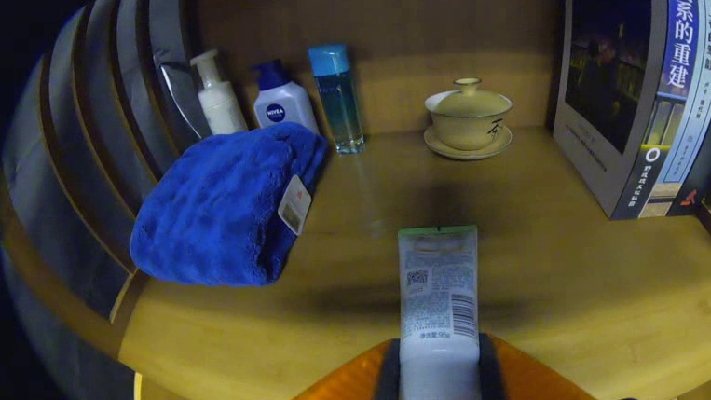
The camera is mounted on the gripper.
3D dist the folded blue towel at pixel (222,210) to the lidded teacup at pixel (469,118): 23.4cm
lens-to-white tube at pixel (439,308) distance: 13.0cm
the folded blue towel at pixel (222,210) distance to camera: 23.3cm
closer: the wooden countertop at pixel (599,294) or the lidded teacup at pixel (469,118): the wooden countertop
